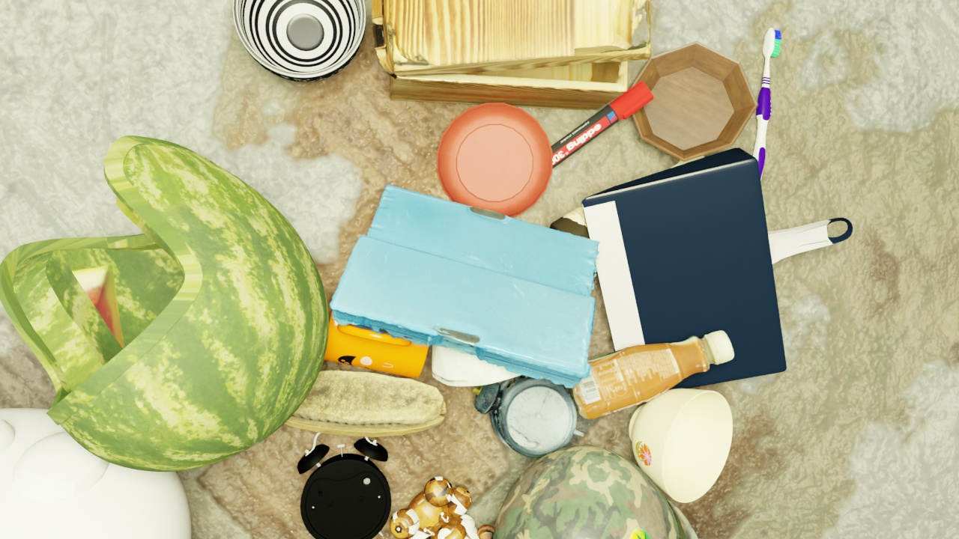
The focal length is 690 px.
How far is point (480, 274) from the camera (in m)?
0.629
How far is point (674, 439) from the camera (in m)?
0.694
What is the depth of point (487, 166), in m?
0.685
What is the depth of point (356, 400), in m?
0.664
